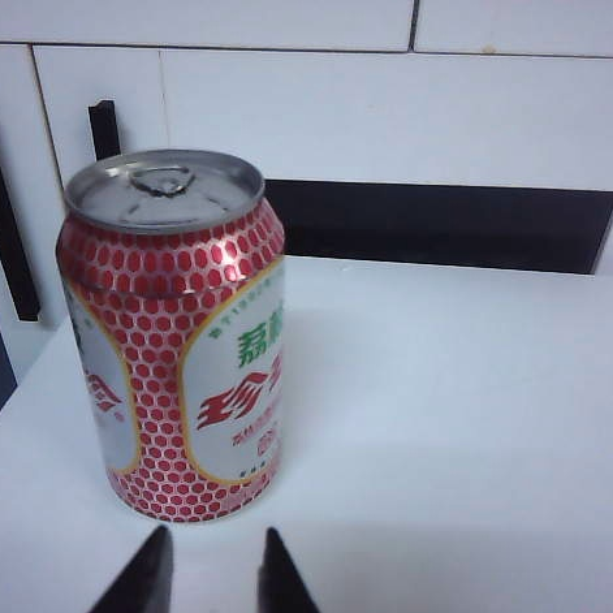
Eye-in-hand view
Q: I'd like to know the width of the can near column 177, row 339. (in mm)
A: Approximately 60 mm.
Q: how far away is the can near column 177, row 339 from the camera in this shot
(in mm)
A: The can near column 177, row 339 sits about 155 mm away.
